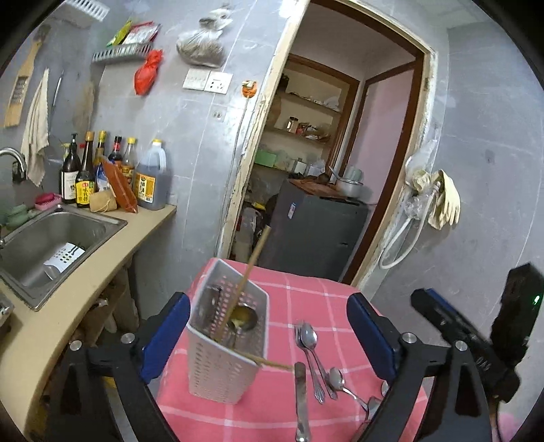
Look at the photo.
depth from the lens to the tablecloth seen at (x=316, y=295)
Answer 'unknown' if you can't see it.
~48.6 cm
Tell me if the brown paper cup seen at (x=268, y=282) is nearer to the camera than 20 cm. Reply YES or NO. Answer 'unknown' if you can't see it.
unknown
